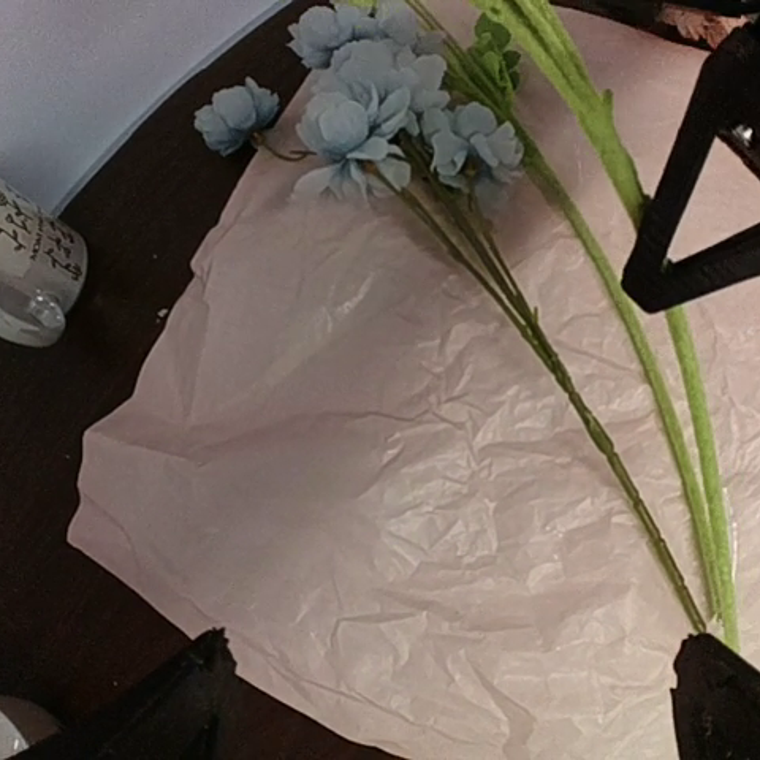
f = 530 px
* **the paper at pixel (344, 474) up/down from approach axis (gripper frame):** down 0.068 m
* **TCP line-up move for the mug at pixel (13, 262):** left 0.289 m / up 0.059 m
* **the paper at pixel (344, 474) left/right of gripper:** left
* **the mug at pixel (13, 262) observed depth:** 0.260 m
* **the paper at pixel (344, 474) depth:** 0.283 m
